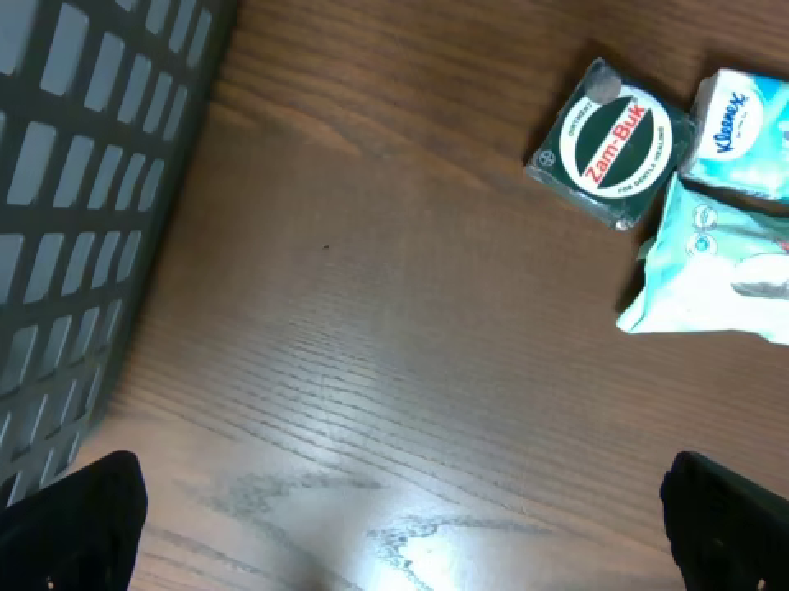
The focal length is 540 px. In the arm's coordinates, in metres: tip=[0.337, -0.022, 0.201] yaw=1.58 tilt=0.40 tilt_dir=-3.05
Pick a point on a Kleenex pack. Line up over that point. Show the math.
Kleenex pack: at (779, 128)
Spot straight below the gripper: (409, 333)
Gap right in the picture ≈ 0.179 m
Gap up in the picture ≈ 0.107 m
Picture right, in the arm's axes = (cos(yaw), sin(yaw)) = (cos(1.58), sin(1.58)) = (-0.009, 1.000)
Picture up, in the arm's axes = (-sin(yaw), cos(yaw)) = (-1.000, -0.009)
Move = gap right × picture right + gap up × picture up = 0.179 × (-0.009, 1.000) + 0.107 × (-1.000, -0.009) = (-0.109, 0.178) m
New position = tip + move = (0.337, -0.022) + (-0.109, 0.178) = (0.228, 0.156) m
Length of the move = √((-0.109)² + 0.178²) = 0.209 m
Lined up before the move (within 0.02 m)? 0.209 ≥ 0.02, so no
